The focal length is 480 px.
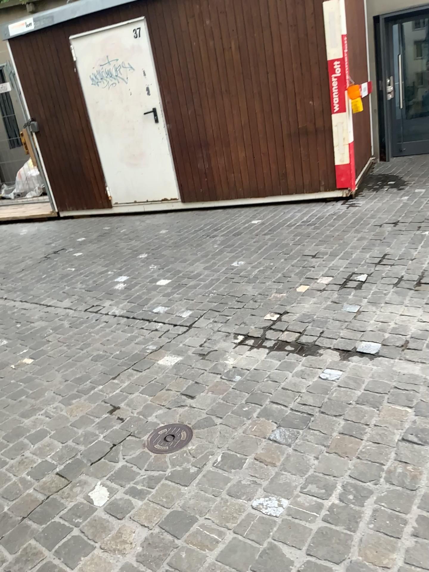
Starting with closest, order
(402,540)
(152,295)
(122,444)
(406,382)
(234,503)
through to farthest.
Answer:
(402,540) → (234,503) → (122,444) → (406,382) → (152,295)

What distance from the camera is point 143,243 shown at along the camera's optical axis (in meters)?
4.89

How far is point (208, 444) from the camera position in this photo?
1835 millimetres

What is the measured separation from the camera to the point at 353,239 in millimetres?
3947

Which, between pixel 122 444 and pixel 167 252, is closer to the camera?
pixel 122 444

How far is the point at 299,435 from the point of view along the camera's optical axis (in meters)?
1.81

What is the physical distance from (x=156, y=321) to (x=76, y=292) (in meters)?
1.11

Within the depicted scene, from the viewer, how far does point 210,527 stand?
4.74 feet

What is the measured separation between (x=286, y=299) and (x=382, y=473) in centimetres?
163

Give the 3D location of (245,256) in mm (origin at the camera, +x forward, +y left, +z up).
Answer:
(4027, -273, 192)

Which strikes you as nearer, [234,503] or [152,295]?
[234,503]

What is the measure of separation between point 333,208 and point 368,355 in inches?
113

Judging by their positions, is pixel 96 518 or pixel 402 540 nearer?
pixel 402 540

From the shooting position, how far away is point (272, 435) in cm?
183

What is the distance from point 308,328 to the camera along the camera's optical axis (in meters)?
2.69

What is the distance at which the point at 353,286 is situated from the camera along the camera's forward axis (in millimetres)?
3104

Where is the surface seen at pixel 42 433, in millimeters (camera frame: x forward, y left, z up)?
(2084, 747, -672)

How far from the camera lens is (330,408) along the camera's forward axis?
6.39 feet

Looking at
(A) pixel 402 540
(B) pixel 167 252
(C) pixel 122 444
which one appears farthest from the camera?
(B) pixel 167 252

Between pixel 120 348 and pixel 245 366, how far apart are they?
0.82 metres

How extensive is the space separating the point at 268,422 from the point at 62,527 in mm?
835

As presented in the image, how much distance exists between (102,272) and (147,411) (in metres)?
2.34

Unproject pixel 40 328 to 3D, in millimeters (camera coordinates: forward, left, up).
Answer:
(3303, 1199, -337)
